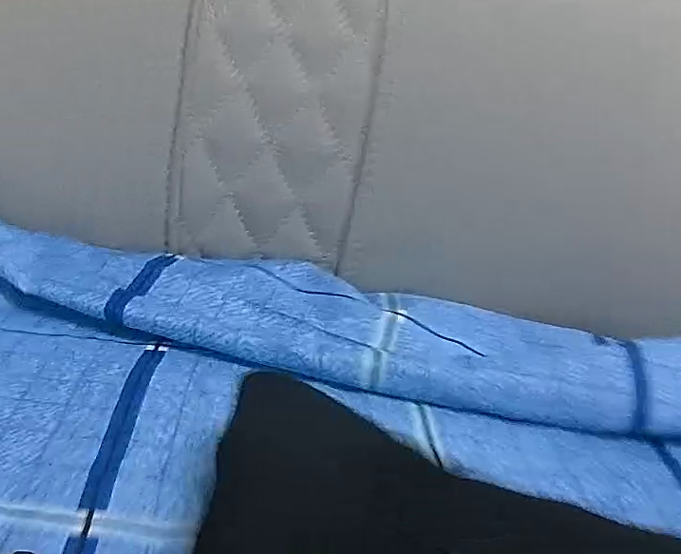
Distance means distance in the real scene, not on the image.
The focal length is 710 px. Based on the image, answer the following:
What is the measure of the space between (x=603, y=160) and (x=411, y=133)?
8.9cm

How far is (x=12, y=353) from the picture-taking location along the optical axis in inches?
9.80

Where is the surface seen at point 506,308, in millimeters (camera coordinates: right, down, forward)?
(74, 12, 312)

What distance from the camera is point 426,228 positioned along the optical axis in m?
0.303

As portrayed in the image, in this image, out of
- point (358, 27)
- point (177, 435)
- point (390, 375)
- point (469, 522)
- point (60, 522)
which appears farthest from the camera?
point (358, 27)

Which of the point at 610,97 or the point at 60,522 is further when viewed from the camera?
the point at 610,97

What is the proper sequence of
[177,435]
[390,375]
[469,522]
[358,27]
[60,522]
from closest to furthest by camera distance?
[469,522] < [60,522] < [177,435] < [390,375] < [358,27]

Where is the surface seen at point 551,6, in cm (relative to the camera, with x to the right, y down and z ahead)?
(9.7, -12.4, 29.6)

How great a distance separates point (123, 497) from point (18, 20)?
0.222m

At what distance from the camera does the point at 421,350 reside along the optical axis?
27.1 centimetres

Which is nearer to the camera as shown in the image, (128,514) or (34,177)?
(128,514)

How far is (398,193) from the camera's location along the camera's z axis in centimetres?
29.9

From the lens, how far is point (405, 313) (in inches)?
11.61

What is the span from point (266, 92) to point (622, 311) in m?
0.188

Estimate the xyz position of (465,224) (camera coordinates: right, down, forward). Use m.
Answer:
(0.054, -0.023, 0.303)

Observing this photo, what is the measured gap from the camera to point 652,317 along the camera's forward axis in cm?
32.0

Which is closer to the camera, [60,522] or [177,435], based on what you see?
[60,522]

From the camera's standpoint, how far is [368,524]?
153 millimetres

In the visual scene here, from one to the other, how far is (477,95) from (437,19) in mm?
37

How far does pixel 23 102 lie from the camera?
28.9 cm

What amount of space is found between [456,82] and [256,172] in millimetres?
93

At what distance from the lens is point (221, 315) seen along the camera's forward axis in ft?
0.897

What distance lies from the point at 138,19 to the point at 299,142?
3.49 inches
